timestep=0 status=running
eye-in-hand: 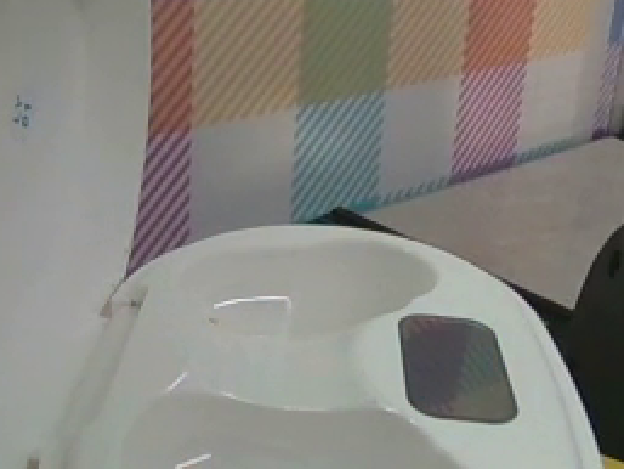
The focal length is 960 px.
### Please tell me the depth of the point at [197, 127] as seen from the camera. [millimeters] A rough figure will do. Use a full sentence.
From where the picture was taken, the point at [197, 127] is about 619 mm away.

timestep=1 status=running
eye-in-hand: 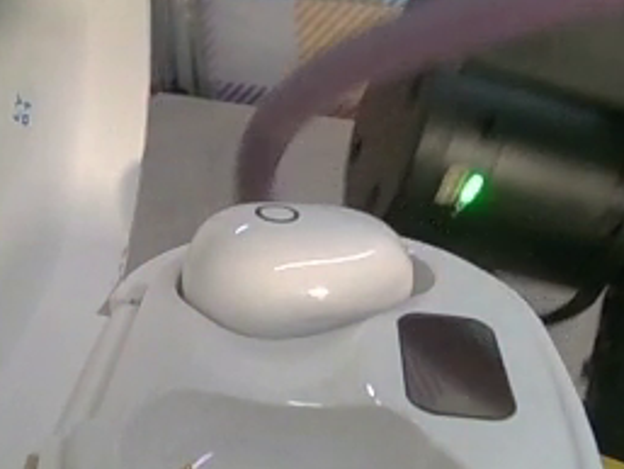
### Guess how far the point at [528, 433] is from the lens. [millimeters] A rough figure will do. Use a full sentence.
The point at [528, 433] sits 68 mm from the camera.

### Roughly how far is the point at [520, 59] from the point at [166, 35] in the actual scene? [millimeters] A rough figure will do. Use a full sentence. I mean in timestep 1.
The estimated distance from the point at [166, 35] to the point at [520, 59] is 726 mm.

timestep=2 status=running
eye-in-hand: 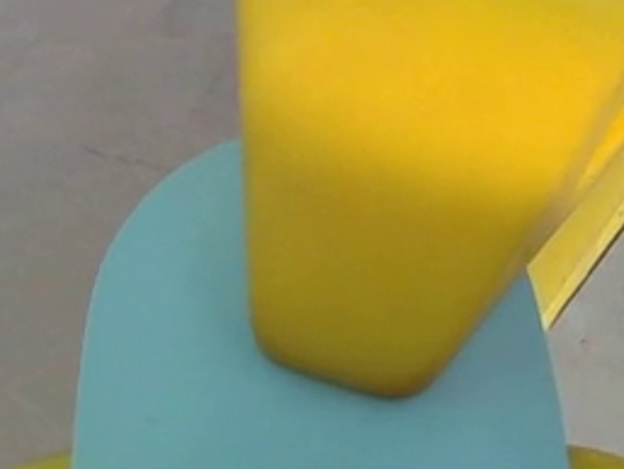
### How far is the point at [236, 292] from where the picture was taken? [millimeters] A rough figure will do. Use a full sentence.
The point at [236, 292] is at a depth of 81 mm.

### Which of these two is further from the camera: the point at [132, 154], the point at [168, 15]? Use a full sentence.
Out of the point at [132, 154] and the point at [168, 15], the one further from the camera is the point at [168, 15].

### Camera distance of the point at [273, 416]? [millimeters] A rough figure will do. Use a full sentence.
The camera sees the point at [273, 416] at a depth of 76 mm.

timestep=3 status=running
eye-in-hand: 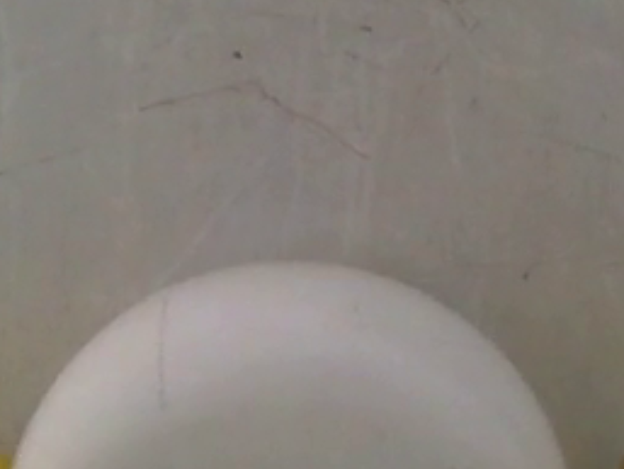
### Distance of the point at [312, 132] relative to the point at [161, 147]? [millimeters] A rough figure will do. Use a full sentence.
distance from the point at [161, 147] to the point at [312, 132] is roughly 14 mm

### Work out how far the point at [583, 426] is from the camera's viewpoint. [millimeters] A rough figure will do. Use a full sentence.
The point at [583, 426] lies at roughly 97 mm from the camera.

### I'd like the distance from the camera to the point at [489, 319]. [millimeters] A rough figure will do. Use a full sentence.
The point at [489, 319] sits 94 mm from the camera.

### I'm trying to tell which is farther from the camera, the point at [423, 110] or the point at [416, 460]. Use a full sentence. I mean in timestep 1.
Checking the point at [423, 110] against the point at [416, 460], the farther from the camera turns out to be the point at [423, 110].

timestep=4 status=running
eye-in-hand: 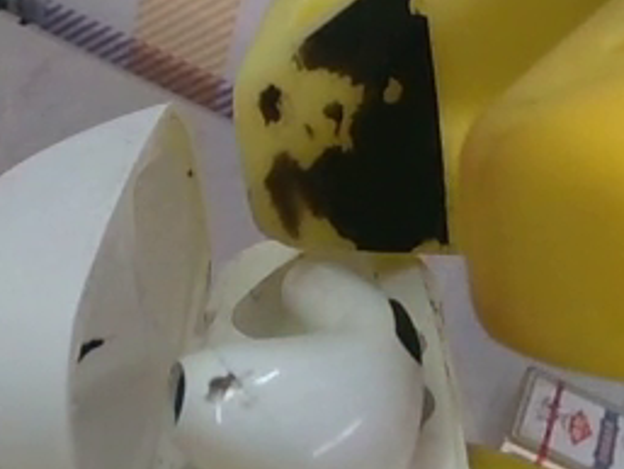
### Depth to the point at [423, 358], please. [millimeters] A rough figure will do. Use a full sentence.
By my estimate, the point at [423, 358] is 71 mm from the camera.

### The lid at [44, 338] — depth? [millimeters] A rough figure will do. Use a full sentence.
The z-distance from the camera to the lid at [44, 338] is 54 mm.

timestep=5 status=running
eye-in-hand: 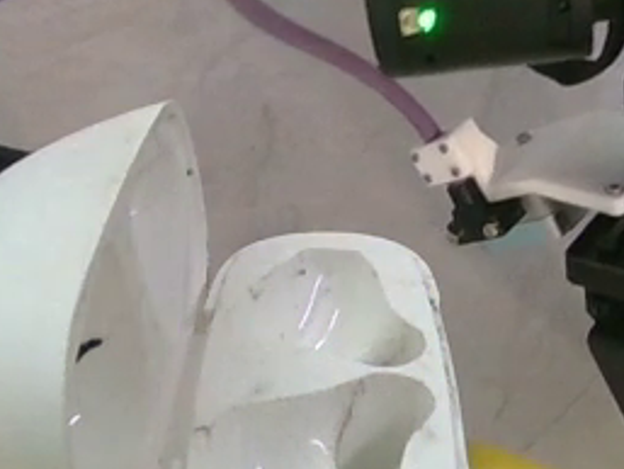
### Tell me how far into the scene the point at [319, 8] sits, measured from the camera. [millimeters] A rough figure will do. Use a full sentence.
Seen from the camera, the point at [319, 8] lies at a depth of 642 mm.

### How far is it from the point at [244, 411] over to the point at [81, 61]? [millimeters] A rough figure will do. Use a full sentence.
The vector from the point at [244, 411] to the point at [81, 61] has a length of 562 mm.

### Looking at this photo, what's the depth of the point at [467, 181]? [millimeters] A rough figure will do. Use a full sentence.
The estimated depth of the point at [467, 181] from the camera is 328 mm.

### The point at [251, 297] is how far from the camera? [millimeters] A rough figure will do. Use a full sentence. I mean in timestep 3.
The depth of the point at [251, 297] is 79 mm.

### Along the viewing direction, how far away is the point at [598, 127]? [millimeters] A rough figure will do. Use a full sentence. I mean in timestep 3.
By my estimate, the point at [598, 127] is 90 mm from the camera.

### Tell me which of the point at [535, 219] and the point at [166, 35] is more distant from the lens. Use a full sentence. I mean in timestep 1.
Of the two, the point at [535, 219] and the point at [166, 35], the farther is the point at [166, 35].

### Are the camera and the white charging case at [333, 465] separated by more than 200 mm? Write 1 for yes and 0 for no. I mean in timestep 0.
0

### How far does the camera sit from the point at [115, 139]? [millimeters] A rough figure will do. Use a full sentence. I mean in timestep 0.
The depth of the point at [115, 139] is 95 mm.

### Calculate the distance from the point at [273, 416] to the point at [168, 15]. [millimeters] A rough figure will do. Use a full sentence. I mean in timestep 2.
The segment joining the point at [273, 416] and the point at [168, 15] has a length of 378 mm.

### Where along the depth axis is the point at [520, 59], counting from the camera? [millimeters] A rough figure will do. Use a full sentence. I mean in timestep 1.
Along the camera's viewing axis, the point at [520, 59] is 201 mm out.

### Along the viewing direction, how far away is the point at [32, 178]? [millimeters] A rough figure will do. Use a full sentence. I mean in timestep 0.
From where the picture was taken, the point at [32, 178] is about 83 mm away.

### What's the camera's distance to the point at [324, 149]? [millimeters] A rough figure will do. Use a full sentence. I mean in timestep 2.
The distance between the lens and the point at [324, 149] is 70 mm.

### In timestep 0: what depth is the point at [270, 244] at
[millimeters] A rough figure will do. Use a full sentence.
Seen from the camera, the point at [270, 244] lies at a depth of 95 mm.

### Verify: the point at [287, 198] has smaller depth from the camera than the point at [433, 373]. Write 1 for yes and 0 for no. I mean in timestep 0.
0

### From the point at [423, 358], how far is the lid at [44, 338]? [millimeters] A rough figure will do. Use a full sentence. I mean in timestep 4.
Between the point at [423, 358] and the lid at [44, 338], the distance is 29 mm.

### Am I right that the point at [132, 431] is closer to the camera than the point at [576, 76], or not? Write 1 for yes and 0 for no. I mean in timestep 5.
1

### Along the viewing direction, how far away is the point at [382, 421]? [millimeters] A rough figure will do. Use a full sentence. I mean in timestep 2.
Seen from the camera, the point at [382, 421] lies at a depth of 76 mm.

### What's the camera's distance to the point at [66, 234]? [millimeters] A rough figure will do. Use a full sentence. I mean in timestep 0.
The point at [66, 234] is at a depth of 90 mm.

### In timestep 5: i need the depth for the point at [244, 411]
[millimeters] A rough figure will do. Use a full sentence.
The distance between the lens and the point at [244, 411] is 68 mm.

